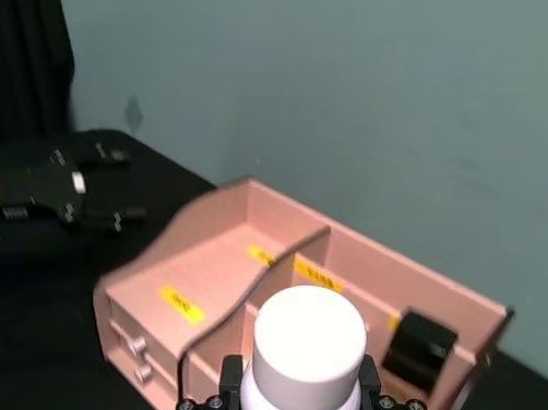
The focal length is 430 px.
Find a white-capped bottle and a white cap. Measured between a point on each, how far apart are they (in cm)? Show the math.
White-capped bottle: at (300, 390), depth ≈ 12.1 cm
White cap: at (310, 338), depth ≈ 12.8 cm
Gap across the image ≈ 1.4 cm
Depth gap = 12.8 - 12.1 = 0.7 cm
Distance = √(gap across the image² + depth gap²) = √(1.4² + 0.7²) = 1.6 cm
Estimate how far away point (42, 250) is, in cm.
53.1
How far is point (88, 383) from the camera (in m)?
0.381
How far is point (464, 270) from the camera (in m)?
0.487
